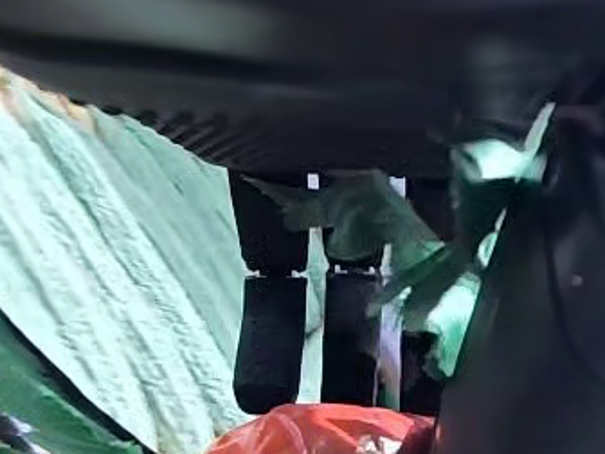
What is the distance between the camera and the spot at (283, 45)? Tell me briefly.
In camera coordinates, the spot at (283, 45) has a depth of 5.2 centimetres.

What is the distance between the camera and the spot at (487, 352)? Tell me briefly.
In camera coordinates, the spot at (487, 352) has a depth of 6.1 centimetres.

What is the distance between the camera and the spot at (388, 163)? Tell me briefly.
In camera coordinates, the spot at (388, 163) has a depth of 8.1 centimetres.

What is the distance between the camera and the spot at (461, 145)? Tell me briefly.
In camera coordinates, the spot at (461, 145) has a depth of 6.4 centimetres.

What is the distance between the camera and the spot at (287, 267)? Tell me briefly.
In camera coordinates, the spot at (287, 267) has a depth of 15.4 centimetres.

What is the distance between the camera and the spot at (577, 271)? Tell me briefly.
In camera coordinates, the spot at (577, 271) has a depth of 4.9 centimetres.

